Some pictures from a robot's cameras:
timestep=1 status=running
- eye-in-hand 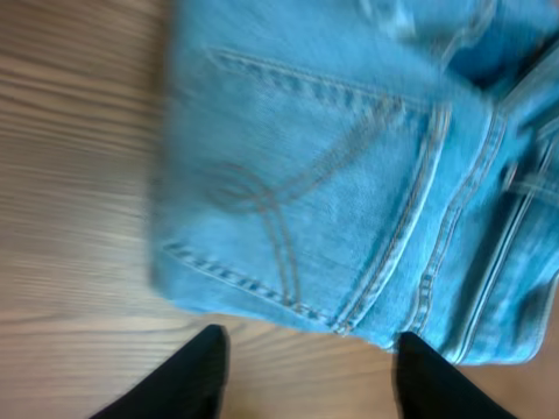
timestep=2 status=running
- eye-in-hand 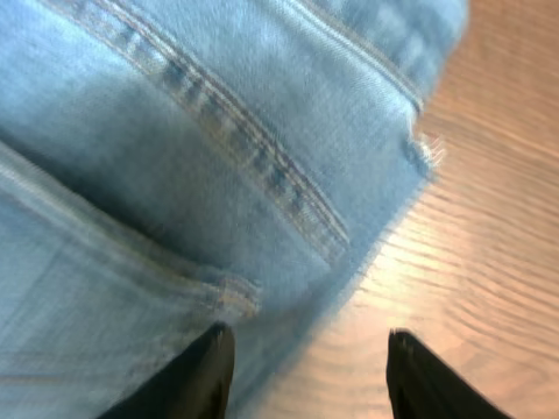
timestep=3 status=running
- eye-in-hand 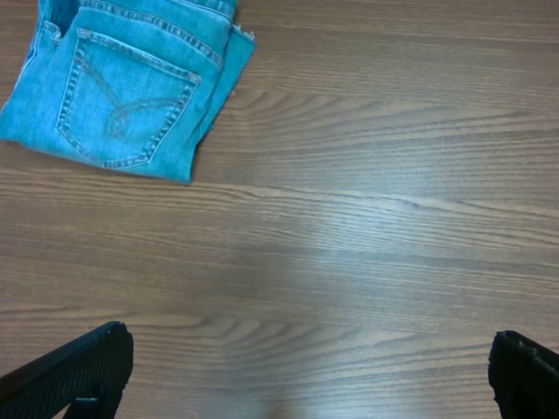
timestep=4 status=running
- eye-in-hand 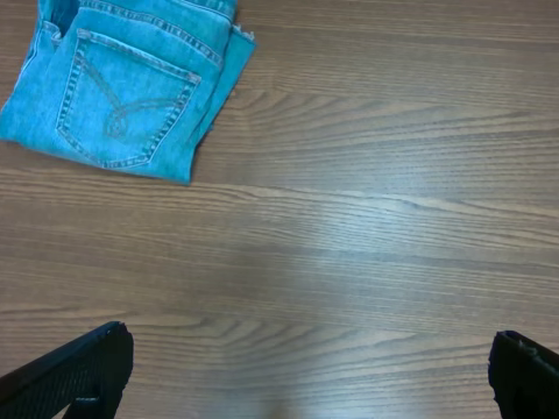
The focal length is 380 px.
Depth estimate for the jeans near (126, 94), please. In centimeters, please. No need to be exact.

44

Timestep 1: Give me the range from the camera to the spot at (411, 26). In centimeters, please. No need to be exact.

21

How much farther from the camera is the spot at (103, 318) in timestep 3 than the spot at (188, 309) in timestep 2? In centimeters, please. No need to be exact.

35

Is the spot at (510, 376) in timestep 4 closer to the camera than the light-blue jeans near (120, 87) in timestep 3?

yes

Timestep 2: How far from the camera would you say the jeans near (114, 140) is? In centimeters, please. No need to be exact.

10

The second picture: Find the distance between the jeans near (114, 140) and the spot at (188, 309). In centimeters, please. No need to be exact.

5

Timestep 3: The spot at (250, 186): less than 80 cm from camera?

yes

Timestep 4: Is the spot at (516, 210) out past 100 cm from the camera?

no

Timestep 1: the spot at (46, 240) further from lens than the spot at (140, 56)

yes

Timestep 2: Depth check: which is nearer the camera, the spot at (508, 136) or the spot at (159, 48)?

spot at (159, 48)

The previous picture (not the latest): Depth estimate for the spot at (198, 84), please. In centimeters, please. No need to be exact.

45

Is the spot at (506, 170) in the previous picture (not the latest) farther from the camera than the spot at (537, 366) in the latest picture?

yes

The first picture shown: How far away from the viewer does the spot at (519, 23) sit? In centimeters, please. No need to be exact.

22

